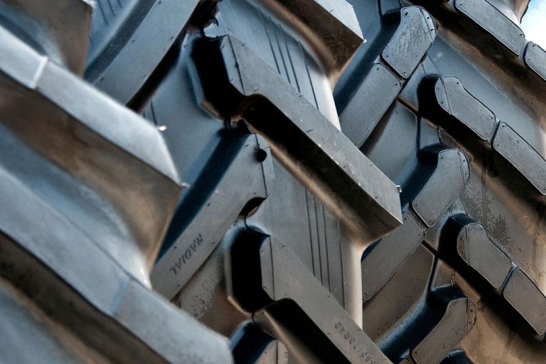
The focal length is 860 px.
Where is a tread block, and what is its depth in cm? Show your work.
Location: (302, 137)
Endpoints: (210, 48), (397, 226)
Span in the image = sqrt((397 - 210)^2 + (226 - 48)^2) = 258 px
Real span: about 26.0 cm
Depth = focal length * real span / span in the image = 860 * 26.0 / 258 = 86.7 cm
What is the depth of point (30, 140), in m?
0.620
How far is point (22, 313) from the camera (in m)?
0.606
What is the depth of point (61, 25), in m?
0.673
